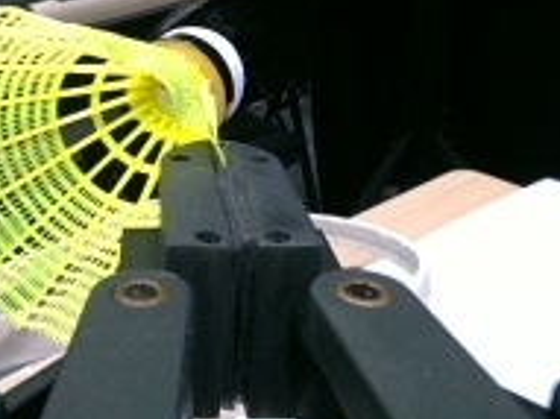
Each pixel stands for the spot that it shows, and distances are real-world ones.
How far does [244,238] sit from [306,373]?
1.9cm

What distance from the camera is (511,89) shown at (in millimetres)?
1380

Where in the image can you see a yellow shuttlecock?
(42, 145)

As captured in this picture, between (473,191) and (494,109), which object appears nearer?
(473,191)

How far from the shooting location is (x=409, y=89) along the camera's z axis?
62.35 inches

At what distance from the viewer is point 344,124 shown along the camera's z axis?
164.5 centimetres

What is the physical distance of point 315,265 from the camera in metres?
0.09

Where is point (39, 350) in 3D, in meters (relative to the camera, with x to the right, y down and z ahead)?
(-0.108, 0.064, 0.274)

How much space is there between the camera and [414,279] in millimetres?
225

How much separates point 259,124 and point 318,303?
1.40 m

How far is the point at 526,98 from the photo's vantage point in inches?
53.29

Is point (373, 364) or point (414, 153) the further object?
point (414, 153)

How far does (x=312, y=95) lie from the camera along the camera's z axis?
1570mm

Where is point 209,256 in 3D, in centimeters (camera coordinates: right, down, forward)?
(-1.0, 0.6, 8.4)

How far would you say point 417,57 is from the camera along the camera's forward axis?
4.970 feet

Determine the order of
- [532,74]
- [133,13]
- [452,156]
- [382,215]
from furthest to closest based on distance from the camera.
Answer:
[452,156], [532,74], [133,13], [382,215]

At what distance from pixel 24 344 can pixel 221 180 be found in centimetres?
20.2
